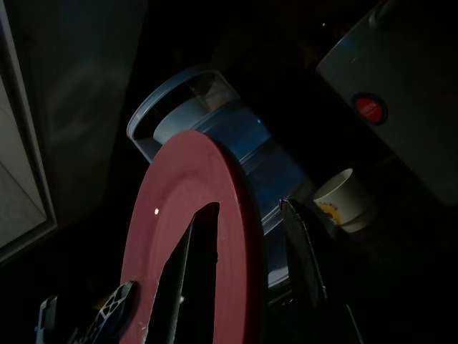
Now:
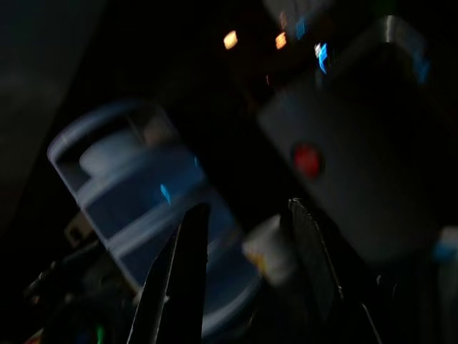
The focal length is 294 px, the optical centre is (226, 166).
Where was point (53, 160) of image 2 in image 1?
[131, 136]
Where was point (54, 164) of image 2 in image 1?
[132, 139]
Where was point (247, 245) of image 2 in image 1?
[318, 201]
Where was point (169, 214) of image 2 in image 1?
hidden
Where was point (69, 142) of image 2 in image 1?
[141, 117]
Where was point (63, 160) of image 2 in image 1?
[138, 135]
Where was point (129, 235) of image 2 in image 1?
hidden
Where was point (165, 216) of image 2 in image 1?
hidden
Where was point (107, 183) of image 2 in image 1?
hidden
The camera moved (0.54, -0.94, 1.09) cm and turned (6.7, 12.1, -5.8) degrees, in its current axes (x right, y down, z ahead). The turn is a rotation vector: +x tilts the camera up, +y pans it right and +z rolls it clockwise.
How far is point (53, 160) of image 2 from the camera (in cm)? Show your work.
Same point in image 1: (131, 136)
Lens distortion: small
Without the rotation = (131, 136) rotated by (-6.7, -12.1, 5.8) degrees = (60, 156)
Shift in x = 60 - 53 = 7 px, too small to triangulate
Estimated depth ≈ 58.5 cm
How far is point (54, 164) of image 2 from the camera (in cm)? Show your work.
Same point in image 1: (132, 139)
Lens distortion: small
Without the rotation = (132, 139) rotated by (-6.7, -12.1, 5.8) degrees = (60, 159)
Shift in x = 60 - 54 = 6 px, too small to triangulate
Estimated depth ≈ 58.8 cm
